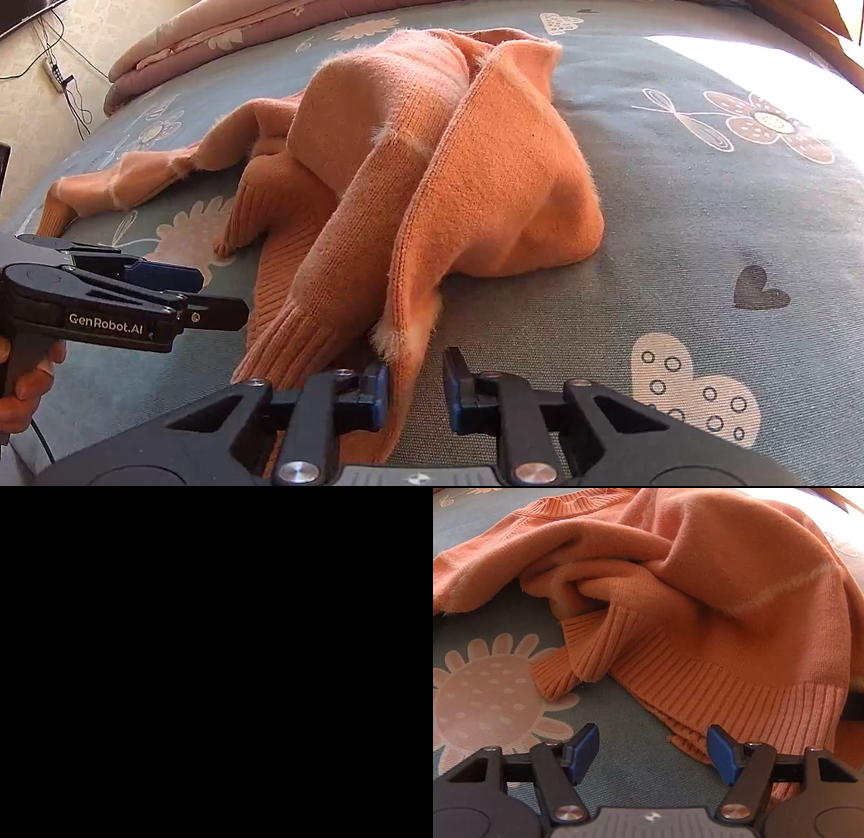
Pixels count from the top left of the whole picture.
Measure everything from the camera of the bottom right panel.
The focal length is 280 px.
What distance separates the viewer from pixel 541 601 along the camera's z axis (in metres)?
0.257

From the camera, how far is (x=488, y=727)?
17.6cm

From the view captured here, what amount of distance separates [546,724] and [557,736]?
1.3cm

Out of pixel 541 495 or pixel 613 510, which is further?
pixel 541 495

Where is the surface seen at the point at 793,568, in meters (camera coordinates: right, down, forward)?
(0.097, -0.064, 0.164)

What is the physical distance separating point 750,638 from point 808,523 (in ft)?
0.366

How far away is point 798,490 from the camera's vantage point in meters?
0.616

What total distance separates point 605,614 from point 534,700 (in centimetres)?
9.0

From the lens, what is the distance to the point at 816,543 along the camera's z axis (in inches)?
6.06

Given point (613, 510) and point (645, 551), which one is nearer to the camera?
point (645, 551)

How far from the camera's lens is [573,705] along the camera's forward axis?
19.3cm

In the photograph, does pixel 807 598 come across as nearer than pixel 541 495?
Yes

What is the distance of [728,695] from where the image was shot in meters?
0.187

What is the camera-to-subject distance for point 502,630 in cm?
23.1

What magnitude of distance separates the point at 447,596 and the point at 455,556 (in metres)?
0.151

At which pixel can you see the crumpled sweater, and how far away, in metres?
(693, 579), 0.185 metres

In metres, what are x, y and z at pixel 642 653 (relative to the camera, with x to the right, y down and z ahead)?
(-0.004, -0.007, 0.207)

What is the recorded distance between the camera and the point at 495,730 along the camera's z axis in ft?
0.575
